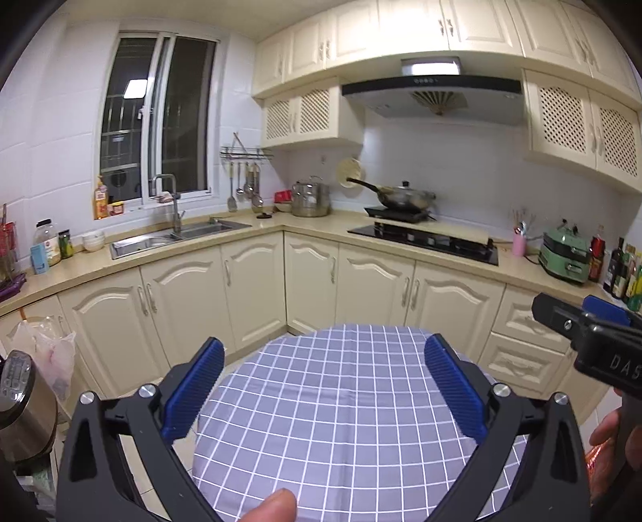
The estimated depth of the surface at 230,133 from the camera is 155.9 cm.
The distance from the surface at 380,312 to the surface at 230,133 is 161.3 cm.
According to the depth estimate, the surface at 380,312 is 116.7 cm from the camera.
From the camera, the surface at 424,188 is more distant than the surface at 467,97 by 59.0 cm.
